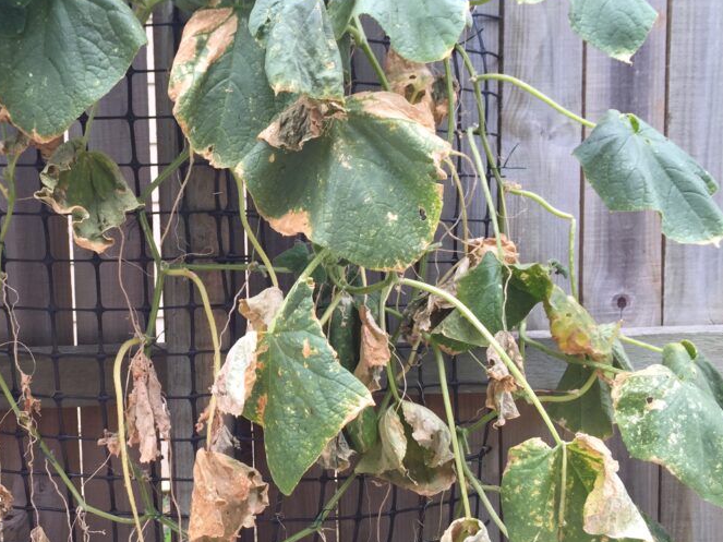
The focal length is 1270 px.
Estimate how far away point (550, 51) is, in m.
1.393
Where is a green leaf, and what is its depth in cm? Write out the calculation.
Pixel: (300, 389)
Edge pixels: (290, 492), (302, 281)
Size in pixels = √((302 − 290)² + (492 − 281)²) = 211 px
Physical size ≈ 15.9 cm
Distance from the camera = focal length × physical size / size in pixels = 1270 × 15.9 / 211 = 95.7 cm
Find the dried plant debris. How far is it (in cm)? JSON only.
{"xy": [223, 505], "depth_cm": 103.7}
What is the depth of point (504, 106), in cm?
139.8
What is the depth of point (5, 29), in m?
1.008
